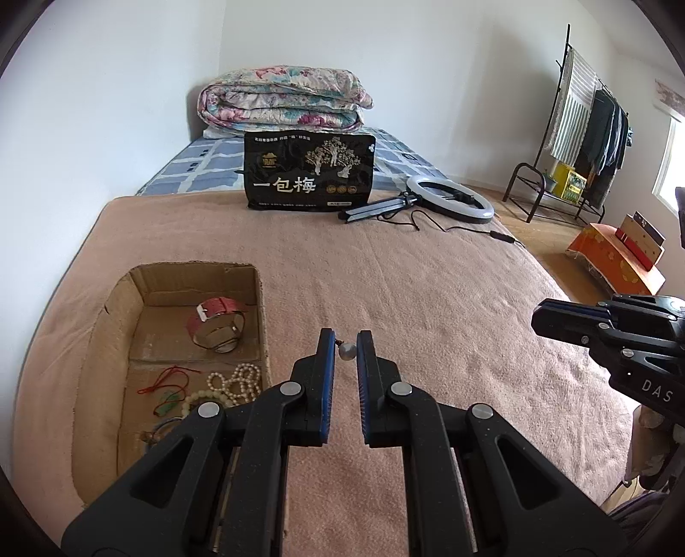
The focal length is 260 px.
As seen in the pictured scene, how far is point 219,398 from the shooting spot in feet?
0.665

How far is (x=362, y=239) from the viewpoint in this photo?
44.3 cm

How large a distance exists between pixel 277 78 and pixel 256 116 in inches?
7.16

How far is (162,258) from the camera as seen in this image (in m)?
0.334

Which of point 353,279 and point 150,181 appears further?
point 150,181

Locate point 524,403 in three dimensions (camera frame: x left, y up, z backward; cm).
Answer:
(-22.1, -16.4, -23.6)

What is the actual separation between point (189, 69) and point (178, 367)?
1.100 m

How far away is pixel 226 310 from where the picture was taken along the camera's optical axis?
0.216 meters

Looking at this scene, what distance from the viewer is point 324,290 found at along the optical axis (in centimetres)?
34.1

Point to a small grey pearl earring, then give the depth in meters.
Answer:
(348, 351), 0.122 meters

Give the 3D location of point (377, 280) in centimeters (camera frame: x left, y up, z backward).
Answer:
(-4.7, -1.5, -36.9)

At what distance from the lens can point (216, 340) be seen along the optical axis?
0.752 feet

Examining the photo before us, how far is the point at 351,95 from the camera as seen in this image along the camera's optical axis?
2.995ft

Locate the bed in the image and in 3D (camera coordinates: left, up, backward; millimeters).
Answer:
(407, 291), at (-89, -31, -360)

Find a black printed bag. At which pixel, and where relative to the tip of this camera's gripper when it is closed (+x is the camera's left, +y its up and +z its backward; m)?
[309,172], offset (0.060, 0.210, -0.318)

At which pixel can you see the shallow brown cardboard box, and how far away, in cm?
[129,309], 22.4 cm

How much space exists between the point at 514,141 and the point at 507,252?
188.9 cm

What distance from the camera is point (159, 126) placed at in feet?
1.946

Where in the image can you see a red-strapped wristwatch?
[218,319]

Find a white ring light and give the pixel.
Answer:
[450, 199]

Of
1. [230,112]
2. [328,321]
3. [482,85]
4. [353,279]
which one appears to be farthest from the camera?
[482,85]

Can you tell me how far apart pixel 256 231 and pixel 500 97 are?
6.789 ft

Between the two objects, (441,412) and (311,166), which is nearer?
(441,412)
